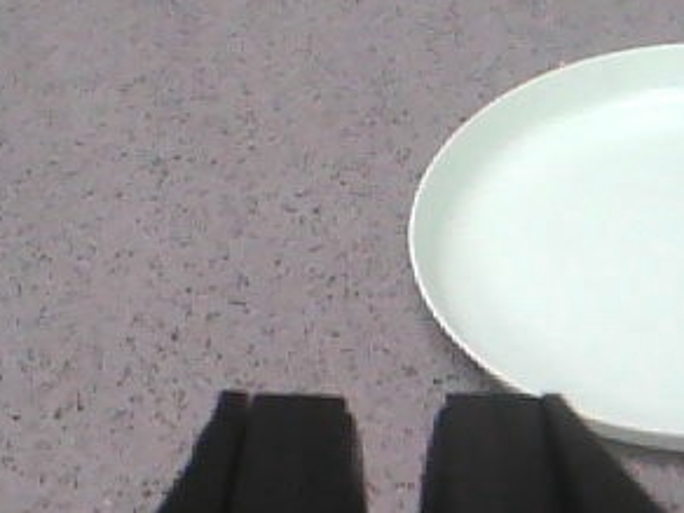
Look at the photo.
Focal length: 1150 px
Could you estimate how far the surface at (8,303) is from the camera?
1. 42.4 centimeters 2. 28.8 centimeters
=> 1
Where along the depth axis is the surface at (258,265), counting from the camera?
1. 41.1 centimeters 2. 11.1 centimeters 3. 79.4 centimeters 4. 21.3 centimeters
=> 1
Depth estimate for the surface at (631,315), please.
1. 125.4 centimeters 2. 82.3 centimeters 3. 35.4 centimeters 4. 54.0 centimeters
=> 3
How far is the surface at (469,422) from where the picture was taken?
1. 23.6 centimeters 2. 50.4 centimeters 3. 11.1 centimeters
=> 3
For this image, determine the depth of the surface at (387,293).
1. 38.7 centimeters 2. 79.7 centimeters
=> 1
